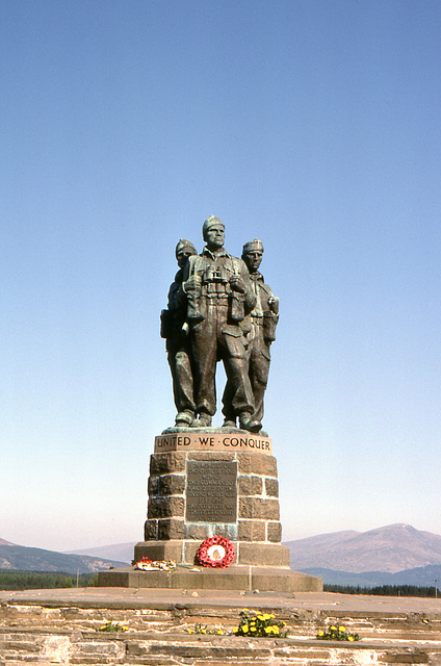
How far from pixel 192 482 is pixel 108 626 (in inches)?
188

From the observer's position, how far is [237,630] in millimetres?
9773

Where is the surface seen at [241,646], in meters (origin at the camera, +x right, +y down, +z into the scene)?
(0.22, 3.31, 9.01)

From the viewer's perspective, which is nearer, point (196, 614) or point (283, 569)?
point (196, 614)

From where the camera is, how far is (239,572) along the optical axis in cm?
1322

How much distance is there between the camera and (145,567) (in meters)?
13.3

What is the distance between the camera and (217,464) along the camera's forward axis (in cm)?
1458

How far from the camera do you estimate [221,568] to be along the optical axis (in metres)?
13.5

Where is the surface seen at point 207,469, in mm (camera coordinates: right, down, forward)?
(-222, 2333, 14562)

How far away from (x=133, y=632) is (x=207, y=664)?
1.33 m

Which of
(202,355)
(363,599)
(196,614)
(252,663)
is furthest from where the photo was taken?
(202,355)

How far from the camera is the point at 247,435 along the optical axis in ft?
49.1

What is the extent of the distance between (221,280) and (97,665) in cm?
819

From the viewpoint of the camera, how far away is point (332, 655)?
8.88 m

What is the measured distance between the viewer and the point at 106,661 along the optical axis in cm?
902

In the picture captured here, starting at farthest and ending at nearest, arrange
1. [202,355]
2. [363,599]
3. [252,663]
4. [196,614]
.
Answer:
[202,355]
[363,599]
[196,614]
[252,663]

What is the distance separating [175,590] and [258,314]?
6088 millimetres

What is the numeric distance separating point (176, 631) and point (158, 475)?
4.90 m

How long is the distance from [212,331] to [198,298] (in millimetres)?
670

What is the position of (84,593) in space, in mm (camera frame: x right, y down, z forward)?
(-1952, 3747, 12281)

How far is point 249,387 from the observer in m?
16.0

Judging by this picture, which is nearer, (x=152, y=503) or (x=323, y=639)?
(x=323, y=639)

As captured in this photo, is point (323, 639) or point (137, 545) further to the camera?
point (137, 545)
